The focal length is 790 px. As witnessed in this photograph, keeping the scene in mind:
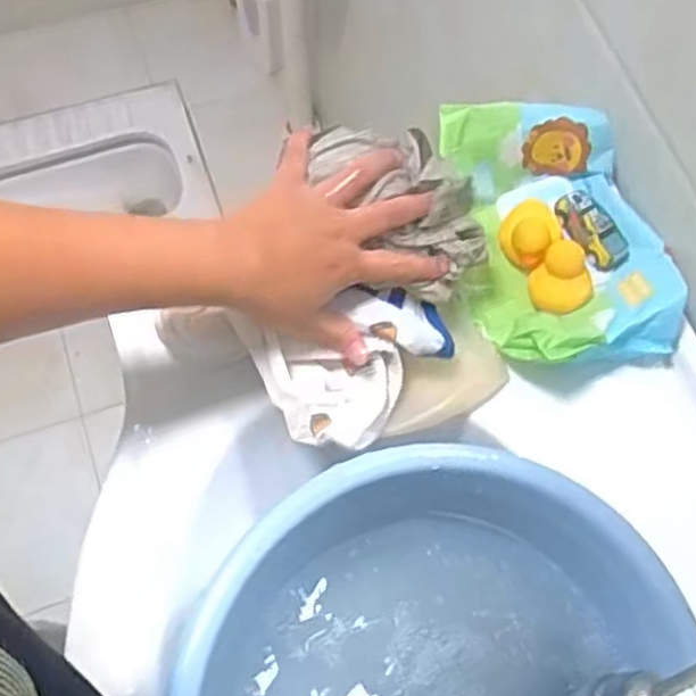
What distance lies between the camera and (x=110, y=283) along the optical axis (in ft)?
1.402

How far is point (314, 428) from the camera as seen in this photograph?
1.732 feet

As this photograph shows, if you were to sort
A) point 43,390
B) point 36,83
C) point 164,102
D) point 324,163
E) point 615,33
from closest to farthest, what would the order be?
1. point 324,163
2. point 615,33
3. point 43,390
4. point 164,102
5. point 36,83

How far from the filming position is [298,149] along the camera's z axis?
0.530 metres

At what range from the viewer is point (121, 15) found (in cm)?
193.1

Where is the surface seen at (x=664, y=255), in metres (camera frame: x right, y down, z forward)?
(0.242, -0.070, 0.601)

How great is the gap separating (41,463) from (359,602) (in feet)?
3.351

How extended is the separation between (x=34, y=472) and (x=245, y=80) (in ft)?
3.272

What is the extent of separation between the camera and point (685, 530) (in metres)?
0.614

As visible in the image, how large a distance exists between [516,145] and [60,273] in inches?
14.18

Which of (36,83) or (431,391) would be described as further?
(36,83)

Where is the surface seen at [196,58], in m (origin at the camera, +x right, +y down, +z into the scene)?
(-0.359, -0.683, 1.900)

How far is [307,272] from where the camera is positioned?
49.7 cm

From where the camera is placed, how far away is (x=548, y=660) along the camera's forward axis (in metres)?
0.537

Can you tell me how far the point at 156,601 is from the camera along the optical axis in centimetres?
53.8

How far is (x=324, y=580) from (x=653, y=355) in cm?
30.0

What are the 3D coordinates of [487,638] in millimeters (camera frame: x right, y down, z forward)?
(97, 203, 542)

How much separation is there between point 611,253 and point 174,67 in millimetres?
1560

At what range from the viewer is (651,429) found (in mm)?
646

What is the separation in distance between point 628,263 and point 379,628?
331 mm

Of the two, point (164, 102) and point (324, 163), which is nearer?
point (324, 163)

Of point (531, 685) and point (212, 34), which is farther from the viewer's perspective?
point (212, 34)

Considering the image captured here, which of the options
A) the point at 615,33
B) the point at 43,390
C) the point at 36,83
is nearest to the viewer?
the point at 615,33
